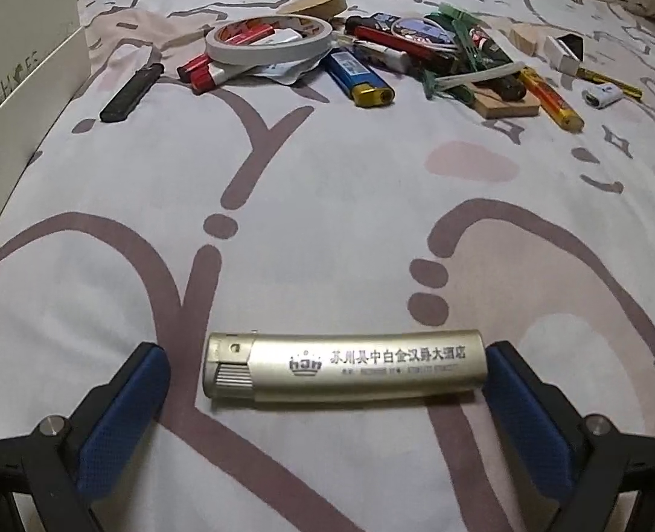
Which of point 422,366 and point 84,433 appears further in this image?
point 422,366

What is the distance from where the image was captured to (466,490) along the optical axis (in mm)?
82

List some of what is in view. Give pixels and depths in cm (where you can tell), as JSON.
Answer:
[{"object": "tape roll", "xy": [268, 42]}, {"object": "gold lighter", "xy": [342, 367], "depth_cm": 9.6}]

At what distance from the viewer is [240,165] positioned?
0.530 feet

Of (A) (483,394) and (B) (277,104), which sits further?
(B) (277,104)

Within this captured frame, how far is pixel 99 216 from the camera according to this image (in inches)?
5.60

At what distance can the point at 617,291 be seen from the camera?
119 millimetres

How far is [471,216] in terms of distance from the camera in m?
0.142

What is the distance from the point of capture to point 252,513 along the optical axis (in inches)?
3.14

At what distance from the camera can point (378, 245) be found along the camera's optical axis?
5.25 inches

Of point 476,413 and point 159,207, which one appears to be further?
point 159,207

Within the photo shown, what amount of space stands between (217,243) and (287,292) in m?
0.035

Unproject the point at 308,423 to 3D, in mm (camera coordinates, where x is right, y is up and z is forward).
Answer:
(-5, -44, 96)

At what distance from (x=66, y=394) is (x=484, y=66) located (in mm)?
274

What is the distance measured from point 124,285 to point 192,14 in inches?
14.90

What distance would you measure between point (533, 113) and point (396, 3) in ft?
0.810

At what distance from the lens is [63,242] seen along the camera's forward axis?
13.3 cm

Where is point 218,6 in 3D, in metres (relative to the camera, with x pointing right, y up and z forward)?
(-0.130, 0.307, 0.348)
